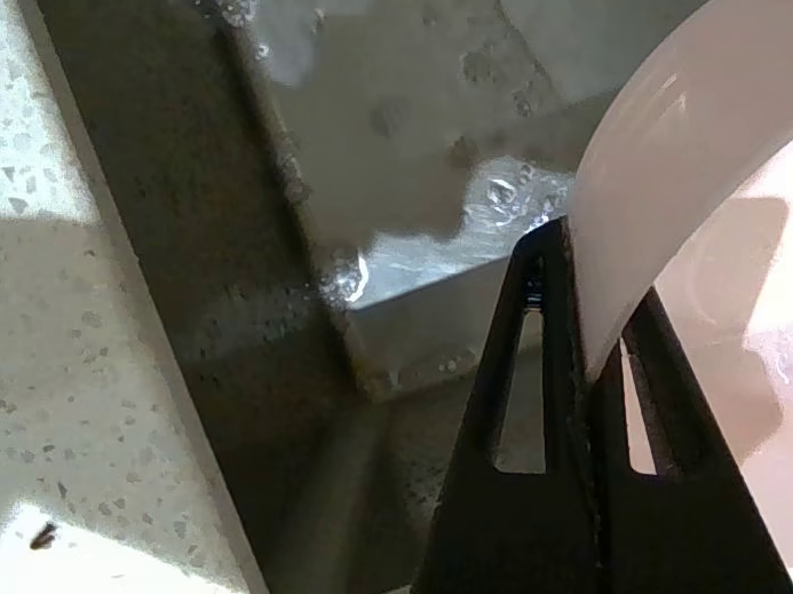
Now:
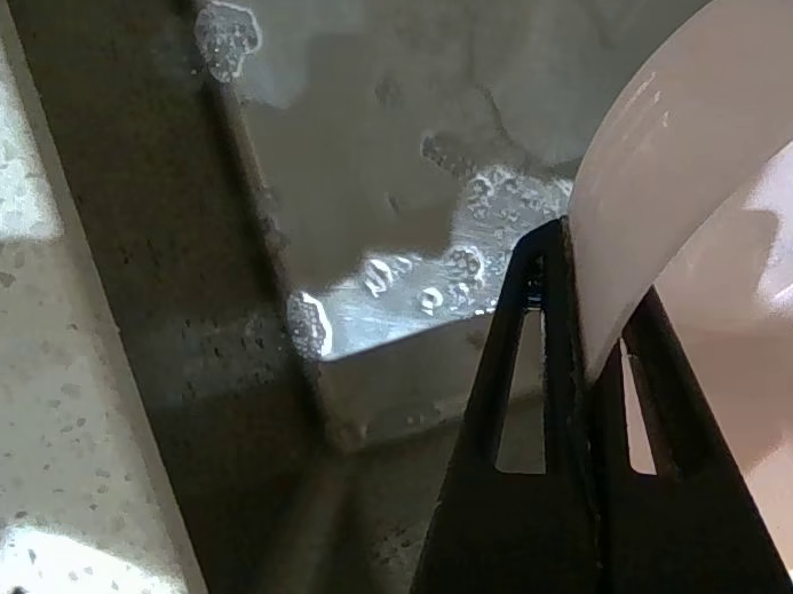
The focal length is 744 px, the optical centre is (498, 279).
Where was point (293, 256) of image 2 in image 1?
[315, 207]
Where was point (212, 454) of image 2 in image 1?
[241, 392]
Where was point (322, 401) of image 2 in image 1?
[351, 350]
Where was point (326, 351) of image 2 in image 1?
[354, 299]
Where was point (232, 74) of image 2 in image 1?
[246, 18]
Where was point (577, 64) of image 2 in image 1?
out of view
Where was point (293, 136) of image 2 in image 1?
[310, 80]
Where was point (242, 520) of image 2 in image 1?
[274, 459]
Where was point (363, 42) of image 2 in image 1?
out of view
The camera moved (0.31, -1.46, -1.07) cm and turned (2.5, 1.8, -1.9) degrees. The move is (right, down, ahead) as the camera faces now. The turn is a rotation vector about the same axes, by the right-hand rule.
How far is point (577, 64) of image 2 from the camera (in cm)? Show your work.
In image 1: out of view, so can't triangulate
Depth by eye ~ 43.8 cm
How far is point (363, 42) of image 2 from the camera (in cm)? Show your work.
In image 1: out of view, so can't triangulate
Depth by eye ~ 41.9 cm
